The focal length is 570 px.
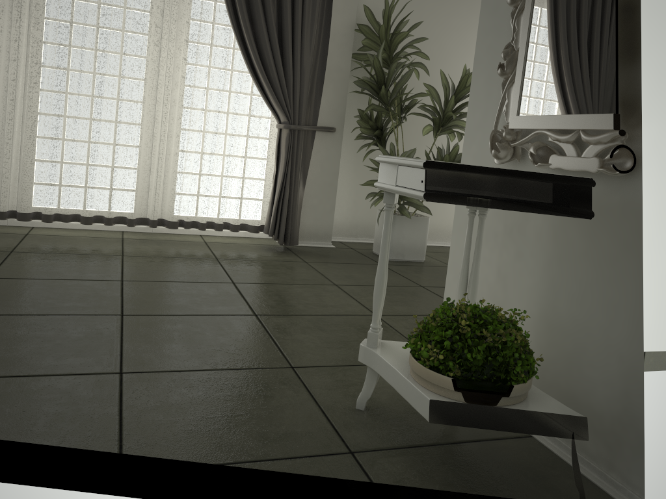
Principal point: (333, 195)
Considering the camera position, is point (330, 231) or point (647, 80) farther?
point (330, 231)

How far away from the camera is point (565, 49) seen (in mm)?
1699

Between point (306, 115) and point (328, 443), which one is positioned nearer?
point (328, 443)

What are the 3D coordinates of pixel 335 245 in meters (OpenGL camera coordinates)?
(0.02, -0.42, -4.83)

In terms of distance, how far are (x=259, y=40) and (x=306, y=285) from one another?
1.82 meters

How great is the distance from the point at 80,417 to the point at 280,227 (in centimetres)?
268

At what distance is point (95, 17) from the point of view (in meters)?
3.93

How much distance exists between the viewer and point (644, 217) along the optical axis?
2.66 meters

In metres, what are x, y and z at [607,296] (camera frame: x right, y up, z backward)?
(0.75, -0.28, -1.57)

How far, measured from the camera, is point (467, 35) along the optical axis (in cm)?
529

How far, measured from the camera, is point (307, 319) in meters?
2.68

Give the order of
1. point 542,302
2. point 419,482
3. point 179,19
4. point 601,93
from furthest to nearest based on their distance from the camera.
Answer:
point 179,19, point 542,302, point 601,93, point 419,482

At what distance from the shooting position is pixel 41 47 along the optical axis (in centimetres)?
378

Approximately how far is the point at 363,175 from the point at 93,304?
294cm

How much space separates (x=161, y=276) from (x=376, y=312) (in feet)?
5.86

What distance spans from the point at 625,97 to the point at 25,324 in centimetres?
224

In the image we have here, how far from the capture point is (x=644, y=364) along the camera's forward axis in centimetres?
277

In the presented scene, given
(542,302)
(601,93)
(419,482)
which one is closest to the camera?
(419,482)

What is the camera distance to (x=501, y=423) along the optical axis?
4.84 feet

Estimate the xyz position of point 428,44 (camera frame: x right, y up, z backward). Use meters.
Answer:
(0.86, 1.36, -5.16)

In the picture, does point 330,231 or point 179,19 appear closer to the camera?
point 179,19

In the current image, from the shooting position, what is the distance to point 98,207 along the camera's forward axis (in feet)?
13.4

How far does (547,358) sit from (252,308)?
56.8 inches
